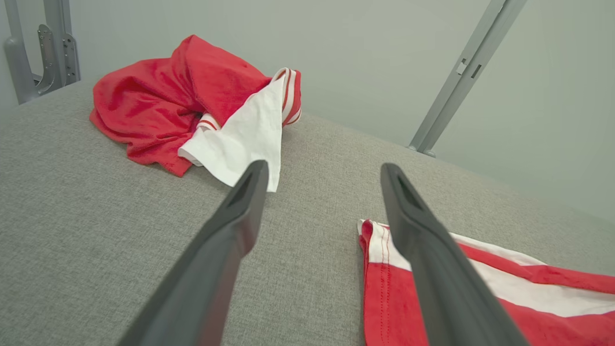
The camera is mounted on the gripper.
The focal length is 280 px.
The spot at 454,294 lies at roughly 6 centimetres from the camera.
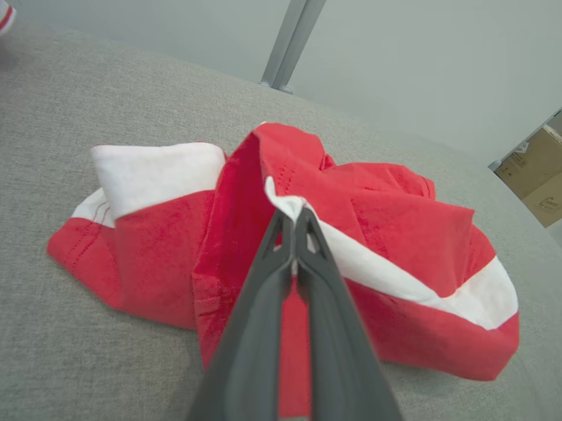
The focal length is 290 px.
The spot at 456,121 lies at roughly 82 centimetres from the camera.
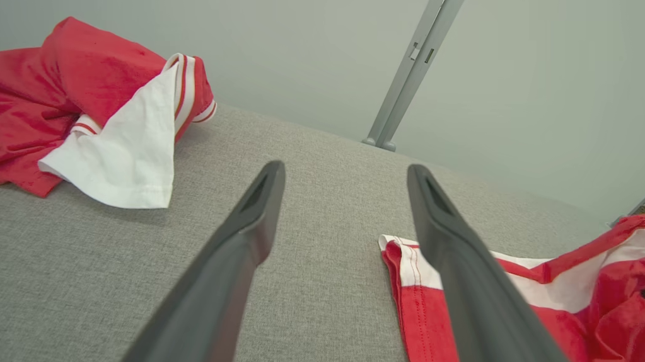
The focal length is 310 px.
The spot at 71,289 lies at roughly 17 centimetres from the camera.
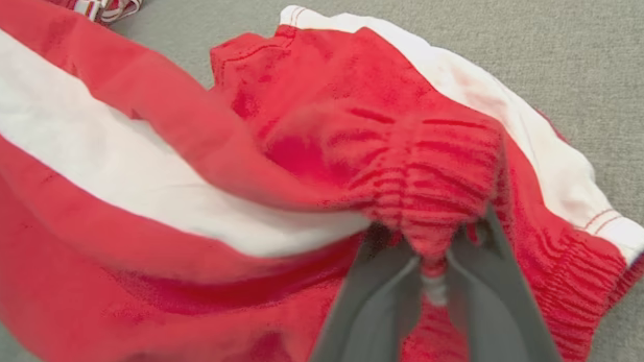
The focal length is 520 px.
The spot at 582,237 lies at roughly 14 centimetres from the camera.
